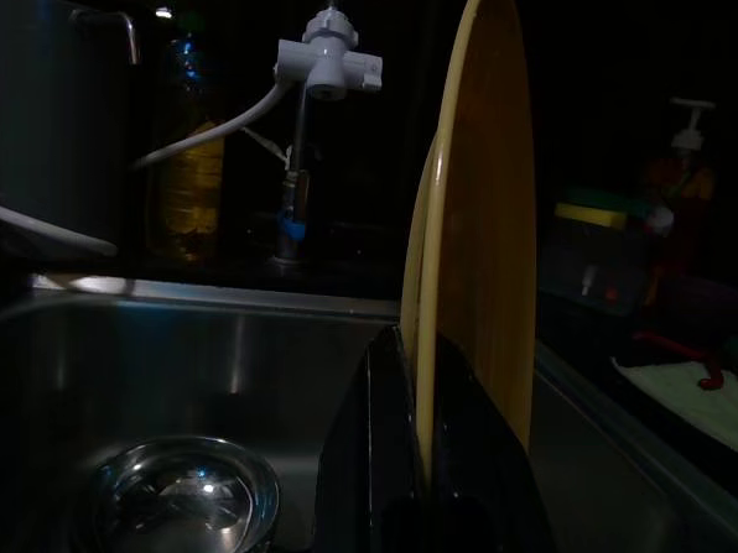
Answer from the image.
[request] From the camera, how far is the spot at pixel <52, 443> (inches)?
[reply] 20 inches
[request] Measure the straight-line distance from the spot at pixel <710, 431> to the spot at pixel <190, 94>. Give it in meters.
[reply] 0.57 meters
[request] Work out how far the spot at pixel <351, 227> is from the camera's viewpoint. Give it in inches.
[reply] 26 inches
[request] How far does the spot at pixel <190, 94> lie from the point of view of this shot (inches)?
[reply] 21 inches
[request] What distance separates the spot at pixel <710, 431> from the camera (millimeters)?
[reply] 357 millimeters
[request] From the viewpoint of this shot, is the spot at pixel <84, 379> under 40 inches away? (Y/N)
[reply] Y
